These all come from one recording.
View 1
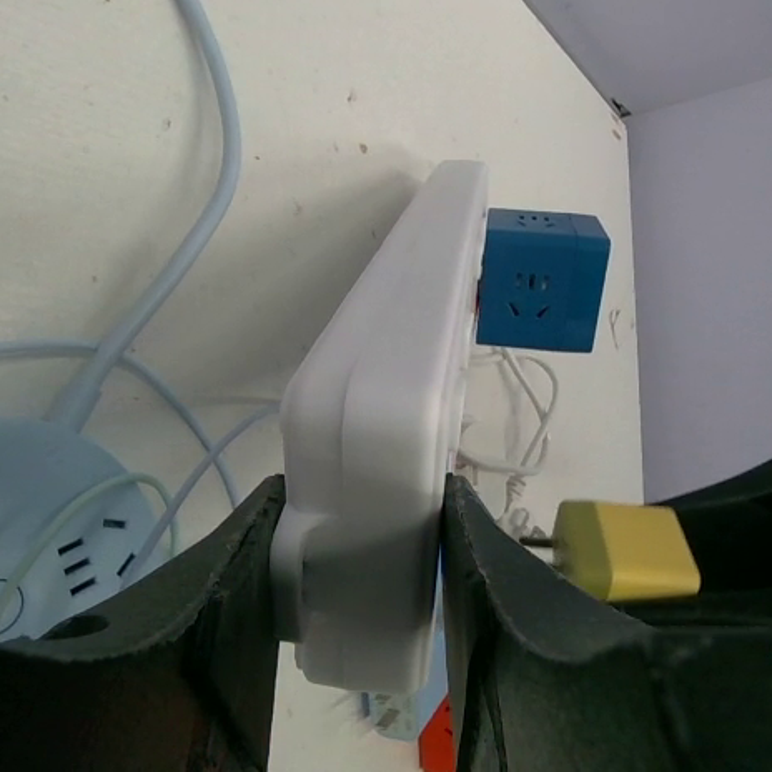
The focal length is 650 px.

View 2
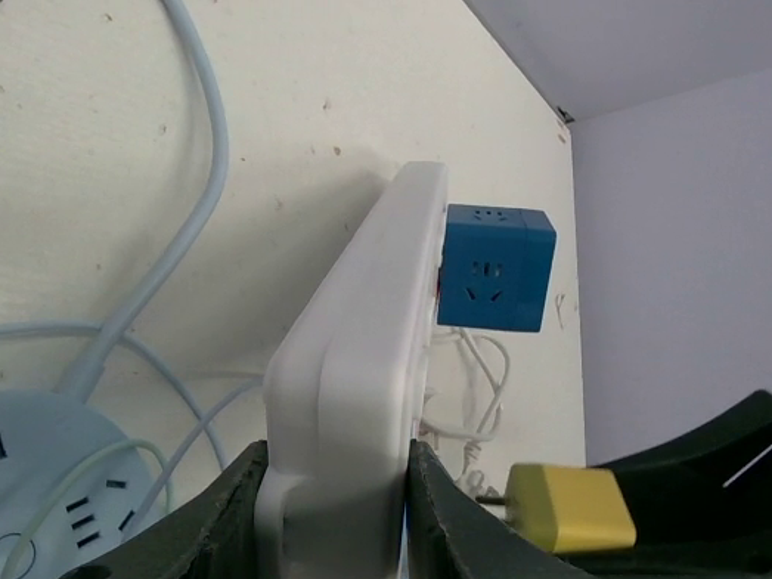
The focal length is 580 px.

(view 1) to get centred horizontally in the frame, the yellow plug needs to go left.
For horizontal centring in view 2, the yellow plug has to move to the left.
